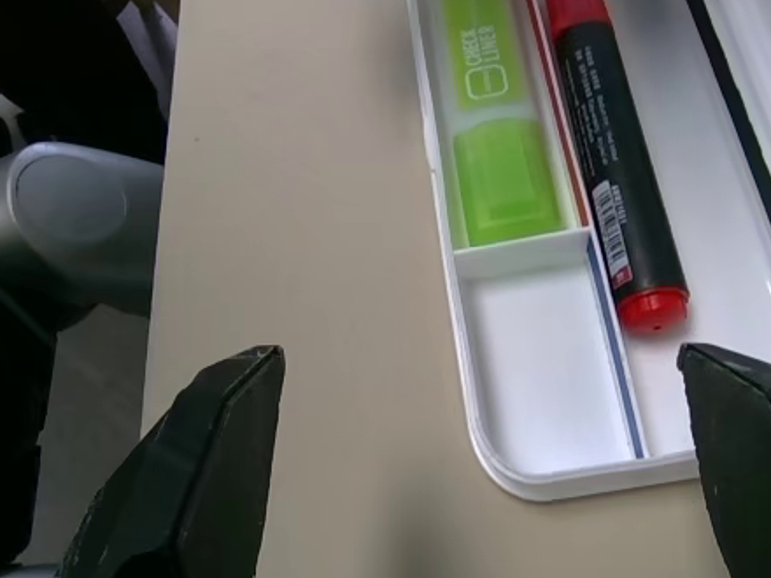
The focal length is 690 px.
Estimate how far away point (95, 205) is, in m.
0.381
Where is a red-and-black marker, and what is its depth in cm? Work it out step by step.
Location: (615, 155)
Edge pixels: (579, 156), (643, 137)
Apparent span = √((643 - 579)² + (156 - 137)²) = 67 px
Physical span ≈ 1.7 cm
Distance = focal length · physical span / apparent span = 690 · 1.7 / 67 = 17.5 cm
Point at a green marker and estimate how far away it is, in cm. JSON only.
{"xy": [493, 105], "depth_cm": 19.4}
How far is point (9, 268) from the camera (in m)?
0.360
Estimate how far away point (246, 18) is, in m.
0.243
